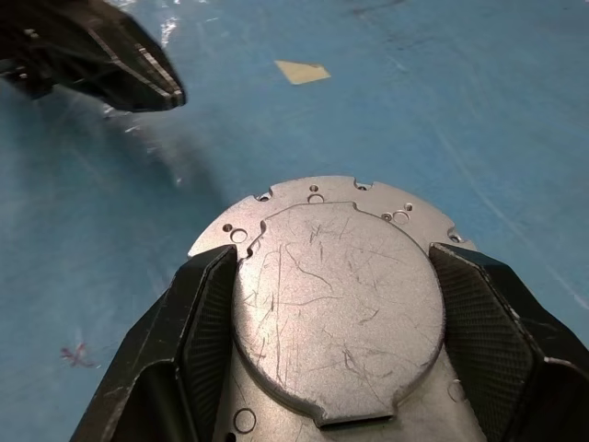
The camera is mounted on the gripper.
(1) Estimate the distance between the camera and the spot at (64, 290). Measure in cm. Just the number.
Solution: 14.2
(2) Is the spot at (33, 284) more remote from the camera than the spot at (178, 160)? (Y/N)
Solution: N
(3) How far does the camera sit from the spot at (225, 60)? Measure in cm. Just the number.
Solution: 23.0
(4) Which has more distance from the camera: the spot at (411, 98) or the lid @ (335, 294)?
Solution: spot at (411, 98)
